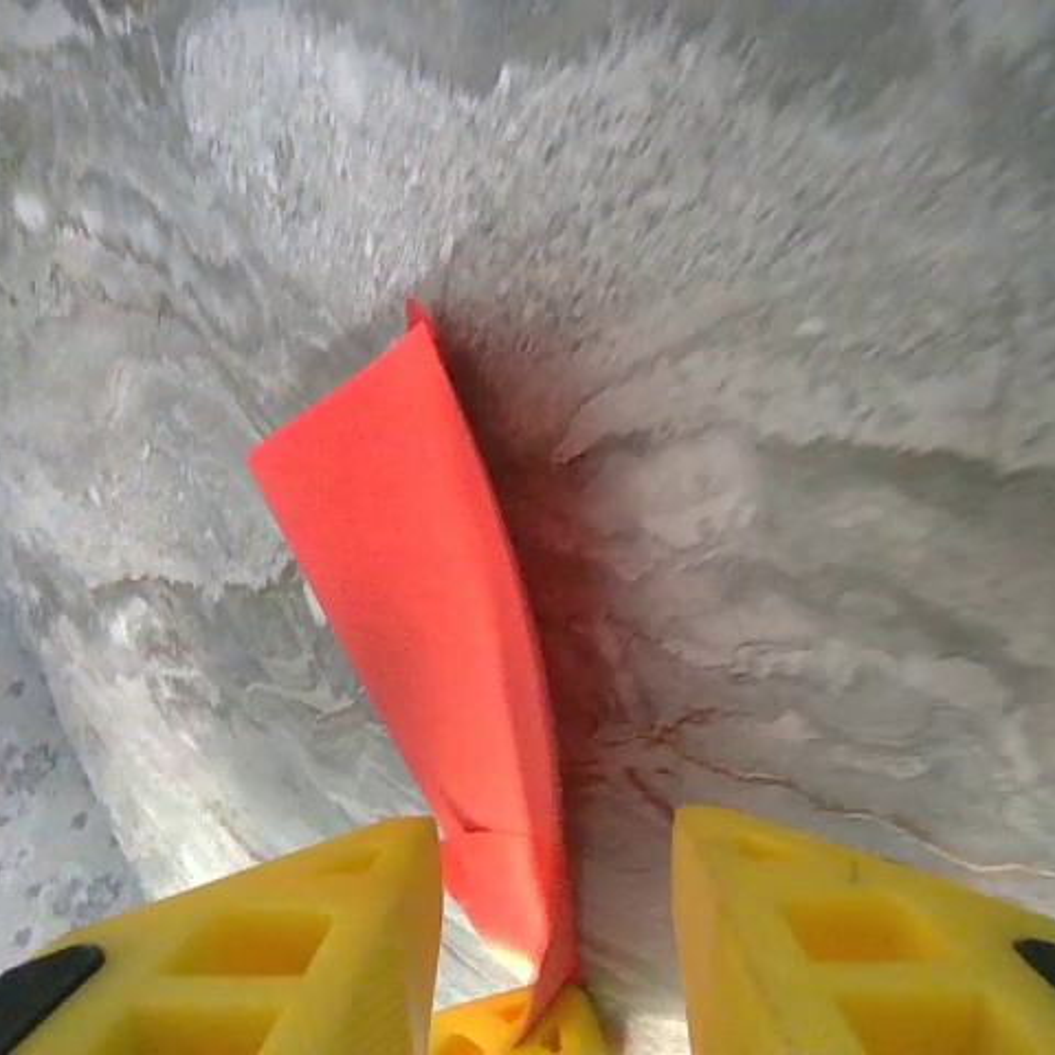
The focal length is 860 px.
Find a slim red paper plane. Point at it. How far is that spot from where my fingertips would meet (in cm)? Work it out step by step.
Where the fingertips would meet: at (557, 853), depth ≈ 9.3 cm
Slim red paper plane: at (376, 489), depth ≈ 17.4 cm
Forward = object depth − fingertip depth = 17.4 − 9.3 = 8.1 cm
Right of the fingertips ≈ -3.6 cm
Down from the fingertips ≈ -4.3 cm
Straight-line distance = √(forward² + right² + down²) = √(8.1² + (-3.6)² + (-4.3)²) = 9.9 cm
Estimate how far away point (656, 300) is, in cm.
11.7
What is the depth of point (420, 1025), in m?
0.082
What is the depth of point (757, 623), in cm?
12.4
